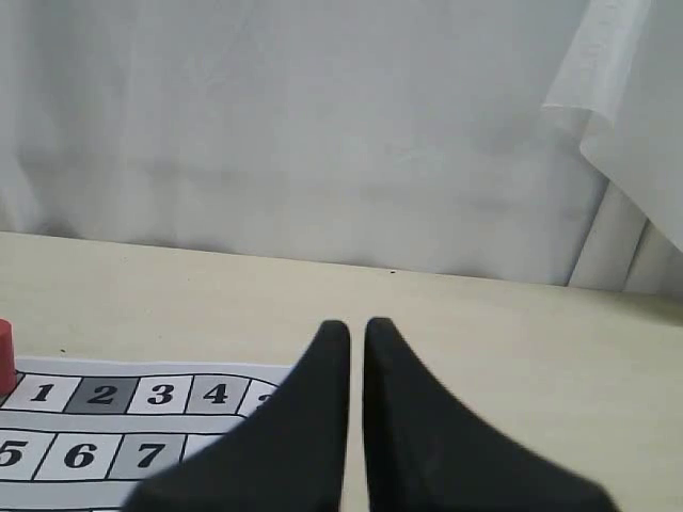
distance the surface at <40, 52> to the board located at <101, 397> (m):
0.411
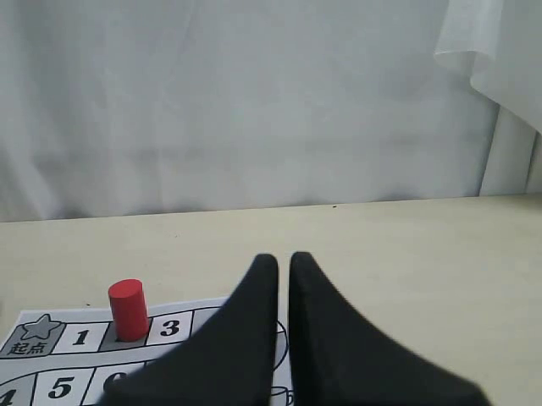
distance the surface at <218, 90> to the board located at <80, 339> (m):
0.394
